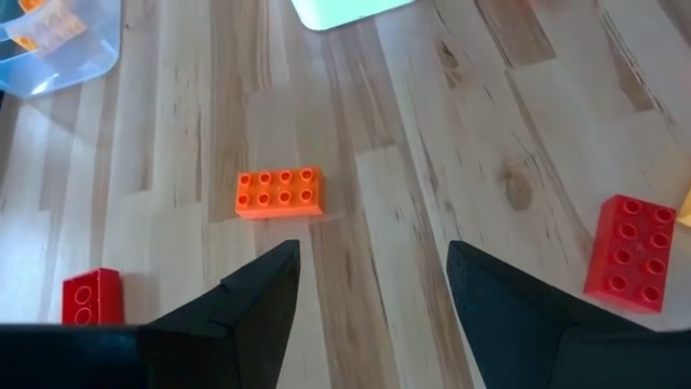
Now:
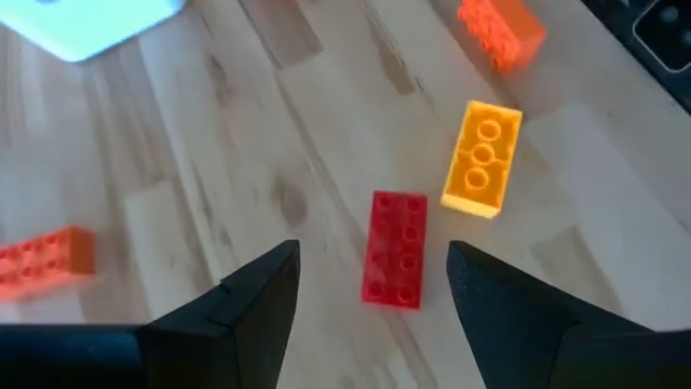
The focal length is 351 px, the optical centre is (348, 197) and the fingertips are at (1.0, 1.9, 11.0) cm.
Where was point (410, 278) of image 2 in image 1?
[657, 281]
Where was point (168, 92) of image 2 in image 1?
[401, 69]
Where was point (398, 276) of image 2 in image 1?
[644, 276]
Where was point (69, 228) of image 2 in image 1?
[317, 169]
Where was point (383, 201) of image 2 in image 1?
[630, 205]
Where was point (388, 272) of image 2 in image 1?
[634, 271]
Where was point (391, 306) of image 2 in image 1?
[630, 302]
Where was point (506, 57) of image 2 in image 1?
out of view
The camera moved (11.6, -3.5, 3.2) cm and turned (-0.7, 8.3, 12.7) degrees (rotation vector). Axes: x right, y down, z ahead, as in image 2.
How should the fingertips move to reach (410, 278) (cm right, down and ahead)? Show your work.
Match in image 1: (657, 281)
Lens distortion: small
Corrected for the turn = (657, 281) rotated by (0.7, -8.3, -12.7) degrees = (585, 211)
Disparity in x = 585 - 410 = 175 px
Pixels from centre = 585 - 348 = 237 px
Depth = (focal length · move right - pixels from centre · move ahead) / disparity = (351 · 11.6 - 237 · 3.2) / 175 = (4071.6 - 758.4) / 175 = 3313.2 / 175 = 18.9 cm
Right of the camera = (x - centre x) · depth / focal length = (410 - 348) · 18.9 / 351 = 3.3 cm
Down from the camera = (y - centre y) · depth / focal length = (278 - 197) · 18.9 / 351 = 4.4 cm
Offset = (right, down, depth) - fingertips = (3.3, 4.4, 18.9) - (1.0, 1.9, 11.0) = (2.3, 2.5, 7.9) cm
Would the fingertips close on that exact spot? no
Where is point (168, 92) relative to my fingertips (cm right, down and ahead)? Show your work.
Match in image 1: (401, 69)
Lens distortion: small
Corrected for the turn = (401, 69) rotated by (0.7, -8.3, -12.7) degrees = (321, 62)
Disparity in x = 321 - 168 = 153 px
Pixels from centre = 321 - 348 = -27 px
Depth = (focal length · move right - pixels from centre · move ahead) / disparity = (351 · 11.6 - (-27) · 3.2) / 153 = (4071.6 - (-86.4)) / 153 = 4158 / 153 = 27.2 cm
Right of the camera = (x - centre x) · depth / focal length = (168 - 348) · 27.2 / 351 = -13.9 cm
Down from the camera = (y - centre y) · depth / focal length = (92 - 197) · 27.2 / 351 = -8.1 cm
Offset = (right, down, depth) - fingertips = (-13.9, -8.1, 27.2) - (1.0, 1.9, 11.0) = (-14.9, -10.0, 16.2) cm
Would the fingertips close on that exact spot? no
